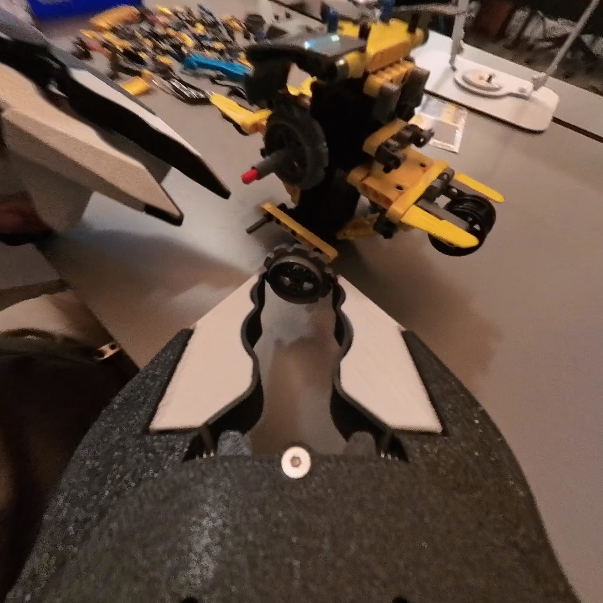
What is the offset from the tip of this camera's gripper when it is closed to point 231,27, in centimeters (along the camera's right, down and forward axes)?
(-11.4, -43.3, 26.1)

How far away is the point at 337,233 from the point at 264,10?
57.3 centimetres

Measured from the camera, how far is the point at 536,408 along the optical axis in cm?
16.4

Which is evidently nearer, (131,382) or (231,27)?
(131,382)

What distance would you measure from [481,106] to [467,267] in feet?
1.000

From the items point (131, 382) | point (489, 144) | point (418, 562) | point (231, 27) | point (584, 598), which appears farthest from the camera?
point (231, 27)

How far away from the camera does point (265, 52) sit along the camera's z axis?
0.097 meters

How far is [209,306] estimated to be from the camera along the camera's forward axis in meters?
0.177

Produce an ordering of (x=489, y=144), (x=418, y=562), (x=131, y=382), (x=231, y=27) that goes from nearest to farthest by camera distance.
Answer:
(x=418, y=562), (x=131, y=382), (x=489, y=144), (x=231, y=27)

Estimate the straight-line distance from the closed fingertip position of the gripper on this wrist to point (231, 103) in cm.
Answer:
13.4

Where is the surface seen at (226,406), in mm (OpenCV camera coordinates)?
(-20, 28, 67)

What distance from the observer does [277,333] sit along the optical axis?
6.81 inches

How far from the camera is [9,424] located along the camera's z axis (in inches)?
5.74

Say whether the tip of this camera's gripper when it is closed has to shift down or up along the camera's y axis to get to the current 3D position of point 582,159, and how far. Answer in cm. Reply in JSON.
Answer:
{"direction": "up", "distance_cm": 16.5}

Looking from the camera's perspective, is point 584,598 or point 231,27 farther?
point 231,27

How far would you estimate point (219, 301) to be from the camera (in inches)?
7.11

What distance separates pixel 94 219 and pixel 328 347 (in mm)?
212

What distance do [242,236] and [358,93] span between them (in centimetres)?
12.6

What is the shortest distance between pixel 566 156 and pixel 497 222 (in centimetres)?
19.2

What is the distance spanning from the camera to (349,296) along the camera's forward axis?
0.372 feet

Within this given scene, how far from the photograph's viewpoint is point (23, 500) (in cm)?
12.9

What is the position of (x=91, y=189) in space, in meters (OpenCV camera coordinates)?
(-0.091, -0.049, 0.110)

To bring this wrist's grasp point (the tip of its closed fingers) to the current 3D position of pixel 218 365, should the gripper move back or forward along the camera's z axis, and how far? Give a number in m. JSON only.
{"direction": "back", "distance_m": 0.074}

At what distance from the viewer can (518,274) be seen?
0.219 m

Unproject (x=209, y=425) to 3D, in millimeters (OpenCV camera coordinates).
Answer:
(-23, 31, 63)

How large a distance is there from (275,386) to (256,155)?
235mm

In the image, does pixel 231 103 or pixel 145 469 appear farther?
pixel 231 103
